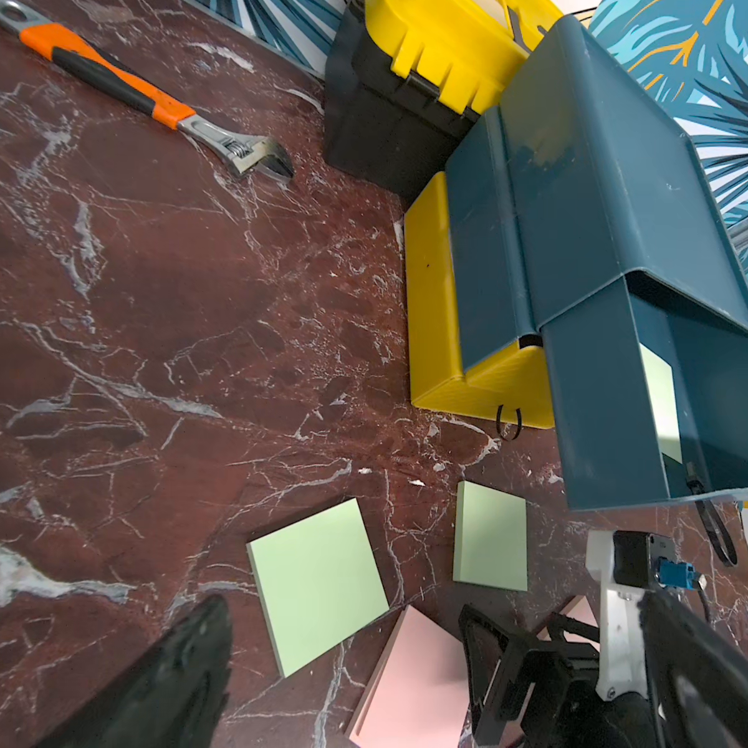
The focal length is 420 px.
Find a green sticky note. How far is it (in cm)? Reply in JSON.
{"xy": [320, 585], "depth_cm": 28.0}
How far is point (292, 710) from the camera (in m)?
0.256
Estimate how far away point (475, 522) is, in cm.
37.0
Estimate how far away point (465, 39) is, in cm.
32.1
